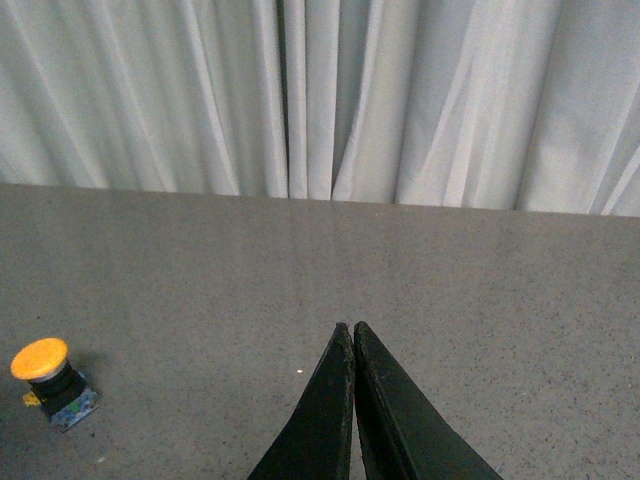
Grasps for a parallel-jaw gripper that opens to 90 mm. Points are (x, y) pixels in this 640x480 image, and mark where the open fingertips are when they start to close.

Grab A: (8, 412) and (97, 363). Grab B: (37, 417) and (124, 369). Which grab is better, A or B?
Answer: A

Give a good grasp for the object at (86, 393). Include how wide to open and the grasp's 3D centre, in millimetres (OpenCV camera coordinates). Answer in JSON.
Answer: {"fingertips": [[24, 412], [73, 353]], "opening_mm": 58, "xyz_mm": [-219, 110, 320]}

